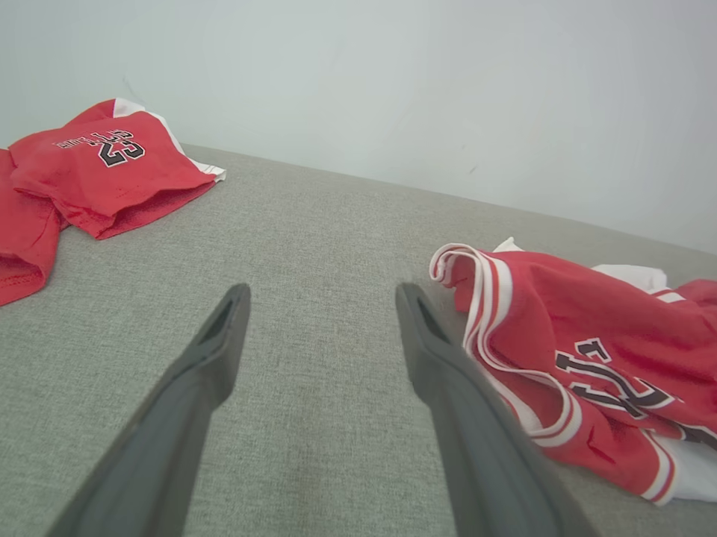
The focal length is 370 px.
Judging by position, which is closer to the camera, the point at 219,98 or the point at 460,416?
the point at 460,416

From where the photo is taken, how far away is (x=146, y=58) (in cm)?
54.2

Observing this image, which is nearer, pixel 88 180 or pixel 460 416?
pixel 460 416

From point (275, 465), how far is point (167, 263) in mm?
158

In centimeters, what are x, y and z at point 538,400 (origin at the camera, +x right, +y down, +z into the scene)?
(10.3, 7.6, 21.4)

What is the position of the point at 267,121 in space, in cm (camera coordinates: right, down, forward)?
(-15.3, -24.6, 60.6)

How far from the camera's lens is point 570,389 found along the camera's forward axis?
0.696 feet

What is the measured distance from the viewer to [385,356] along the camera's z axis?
0.228 metres

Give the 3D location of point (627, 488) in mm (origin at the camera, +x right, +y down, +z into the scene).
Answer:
(146, 119, 200)

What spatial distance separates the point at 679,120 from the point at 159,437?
0.858m

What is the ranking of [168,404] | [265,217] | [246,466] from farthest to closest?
[265,217]
[246,466]
[168,404]

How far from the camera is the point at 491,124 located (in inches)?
24.91

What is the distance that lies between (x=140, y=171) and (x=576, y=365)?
346 mm

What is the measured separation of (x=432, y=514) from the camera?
17.0 centimetres

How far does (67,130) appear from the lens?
30.8 cm

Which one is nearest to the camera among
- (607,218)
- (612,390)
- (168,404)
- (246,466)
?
(168,404)

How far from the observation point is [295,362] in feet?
0.685

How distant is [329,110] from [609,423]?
1.821ft

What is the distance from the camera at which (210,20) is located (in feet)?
1.721

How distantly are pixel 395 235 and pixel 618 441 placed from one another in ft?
0.710

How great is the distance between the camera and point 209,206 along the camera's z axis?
0.315 metres

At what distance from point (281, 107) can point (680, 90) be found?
0.640 meters

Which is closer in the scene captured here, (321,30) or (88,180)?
(88,180)
